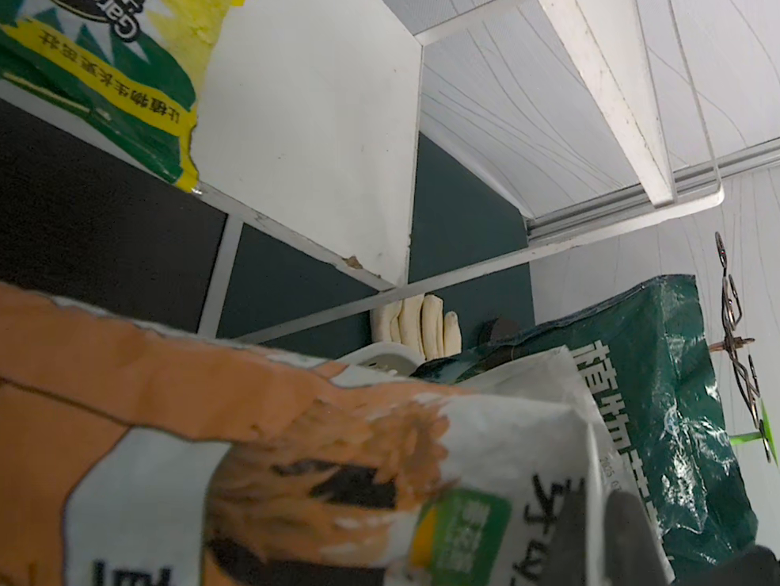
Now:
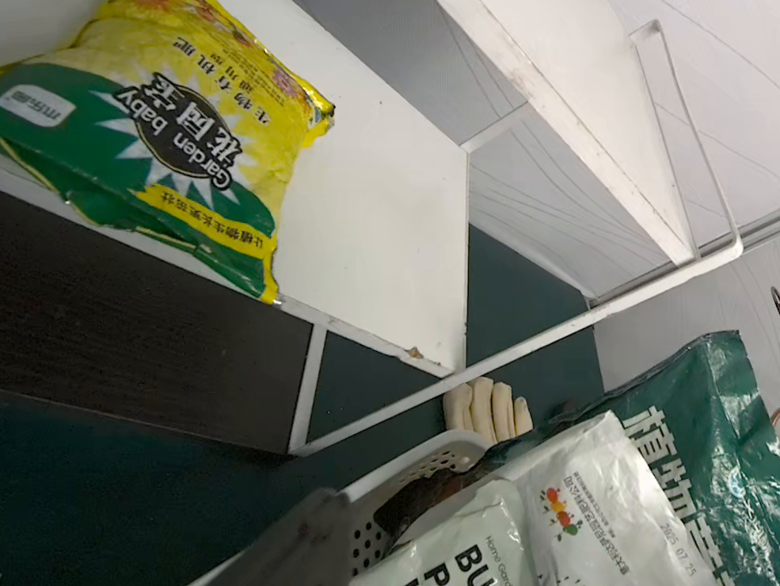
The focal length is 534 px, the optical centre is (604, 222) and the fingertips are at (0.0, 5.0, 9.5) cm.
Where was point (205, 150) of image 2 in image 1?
out of view
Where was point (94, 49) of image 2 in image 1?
out of view
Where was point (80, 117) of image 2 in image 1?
out of view
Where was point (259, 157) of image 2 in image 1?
[176, 7]
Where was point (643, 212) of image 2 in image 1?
[634, 144]
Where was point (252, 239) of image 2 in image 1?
[165, 110]
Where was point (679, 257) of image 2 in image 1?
[660, 196]
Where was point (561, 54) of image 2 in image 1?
out of view
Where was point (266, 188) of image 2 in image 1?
[185, 48]
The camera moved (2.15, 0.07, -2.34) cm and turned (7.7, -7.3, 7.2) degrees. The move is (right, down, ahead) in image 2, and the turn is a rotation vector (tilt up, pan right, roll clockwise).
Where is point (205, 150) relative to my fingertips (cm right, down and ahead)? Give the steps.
Same point in image 1: out of view, so can't triangulate
Depth by eye ≈ 21.6 cm
Right of the camera ≈ -16.2 cm
Down from the camera ≈ -2.7 cm
Offset = (right, down, depth) − fingertips = (-16.2, -2.7, 21.6) − (0.0, 5.0, 9.5) = (-16.2, -7.7, 12.1) cm
If I closed now, would that point be between the fingertips? no
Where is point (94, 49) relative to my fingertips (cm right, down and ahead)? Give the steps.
Same point in image 1: out of view, so can't triangulate
Depth by eye ≈ 19.6 cm
Right of the camera ≈ -18.8 cm
Down from the camera ≈ -6.0 cm
Offset = (right, down, depth) − fingertips = (-18.8, -6.0, 19.6) − (0.0, 5.0, 9.5) = (-18.8, -11.0, 10.1) cm
If I closed now, would that point be between the fingertips? no
